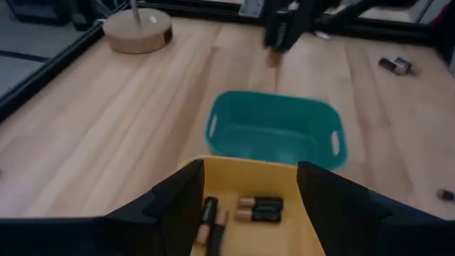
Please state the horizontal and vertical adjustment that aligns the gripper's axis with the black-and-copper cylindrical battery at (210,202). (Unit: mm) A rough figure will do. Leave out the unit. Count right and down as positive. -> -30, 103
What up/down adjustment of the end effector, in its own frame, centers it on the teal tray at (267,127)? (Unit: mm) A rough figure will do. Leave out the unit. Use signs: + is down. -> 54
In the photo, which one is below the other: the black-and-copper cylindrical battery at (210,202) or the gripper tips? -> the black-and-copper cylindrical battery at (210,202)
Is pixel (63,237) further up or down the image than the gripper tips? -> down
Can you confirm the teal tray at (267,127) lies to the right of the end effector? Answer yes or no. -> yes
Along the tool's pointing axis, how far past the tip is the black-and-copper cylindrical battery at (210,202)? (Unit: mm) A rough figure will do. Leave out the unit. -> 111
